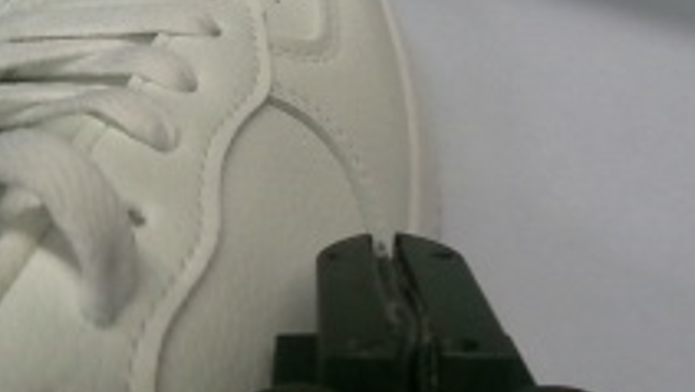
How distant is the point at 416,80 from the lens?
7.95 inches

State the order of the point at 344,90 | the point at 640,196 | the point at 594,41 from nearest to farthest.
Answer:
the point at 344,90
the point at 640,196
the point at 594,41

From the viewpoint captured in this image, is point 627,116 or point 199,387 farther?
point 627,116

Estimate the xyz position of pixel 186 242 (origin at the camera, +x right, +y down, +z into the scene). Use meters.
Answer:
(-0.023, 0.007, 0.099)

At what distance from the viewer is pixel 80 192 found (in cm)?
9.0

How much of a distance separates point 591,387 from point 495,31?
101 millimetres

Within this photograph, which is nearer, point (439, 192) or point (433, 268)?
point (433, 268)

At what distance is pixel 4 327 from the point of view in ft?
0.289

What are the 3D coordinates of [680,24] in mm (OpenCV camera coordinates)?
(89, -45, 198)

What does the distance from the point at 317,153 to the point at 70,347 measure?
6.1 cm

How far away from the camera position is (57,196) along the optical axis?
0.090 m

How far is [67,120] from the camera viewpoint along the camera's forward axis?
0.386 ft

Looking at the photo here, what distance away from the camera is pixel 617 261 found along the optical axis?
0.558ft

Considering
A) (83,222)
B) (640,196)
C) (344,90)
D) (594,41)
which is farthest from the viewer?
(594,41)

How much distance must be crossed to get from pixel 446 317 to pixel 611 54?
13.7 centimetres

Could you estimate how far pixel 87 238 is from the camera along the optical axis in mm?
88

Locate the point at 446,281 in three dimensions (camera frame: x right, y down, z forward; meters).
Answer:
(0.013, 0.011, 0.094)

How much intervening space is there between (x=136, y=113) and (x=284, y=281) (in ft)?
0.117

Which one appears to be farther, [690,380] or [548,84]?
[548,84]

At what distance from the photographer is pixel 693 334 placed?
0.160 meters

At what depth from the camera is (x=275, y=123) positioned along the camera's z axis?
0.425 ft

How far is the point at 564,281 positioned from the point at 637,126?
0.047 meters
